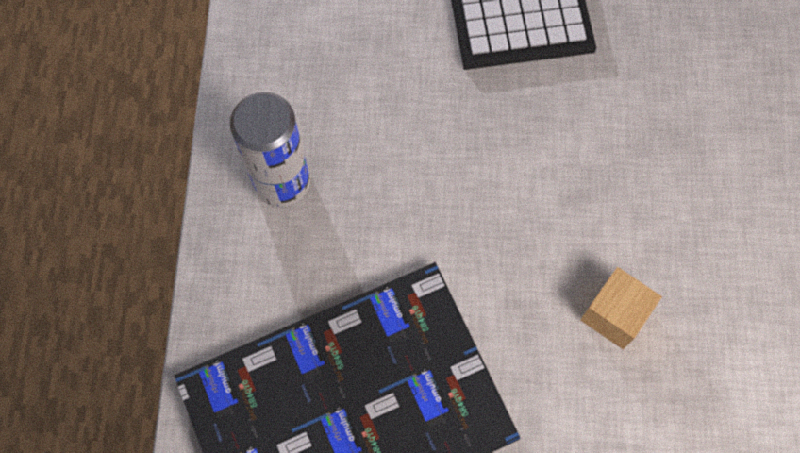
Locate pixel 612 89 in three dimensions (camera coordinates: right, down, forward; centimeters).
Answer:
(20.6, -13.3, 91.9)

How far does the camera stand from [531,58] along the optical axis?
0.923 m

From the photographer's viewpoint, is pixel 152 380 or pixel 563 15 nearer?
pixel 563 15

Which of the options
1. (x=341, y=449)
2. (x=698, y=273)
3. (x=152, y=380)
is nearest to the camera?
(x=341, y=449)

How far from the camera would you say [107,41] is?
1.940 metres

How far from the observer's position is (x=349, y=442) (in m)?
0.792

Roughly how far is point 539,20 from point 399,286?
0.988ft

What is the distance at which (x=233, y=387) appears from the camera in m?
0.808

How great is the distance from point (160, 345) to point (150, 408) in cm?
11.3

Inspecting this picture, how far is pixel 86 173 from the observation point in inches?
72.57

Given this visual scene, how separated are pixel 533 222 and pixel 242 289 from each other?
0.271 m

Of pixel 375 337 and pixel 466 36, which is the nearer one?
pixel 375 337

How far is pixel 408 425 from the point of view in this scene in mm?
796

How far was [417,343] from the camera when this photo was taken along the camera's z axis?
819 millimetres

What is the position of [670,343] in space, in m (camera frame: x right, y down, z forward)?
(0.237, 0.103, 0.835)

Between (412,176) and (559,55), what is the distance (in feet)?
0.623

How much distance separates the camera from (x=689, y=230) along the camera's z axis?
34.24 inches
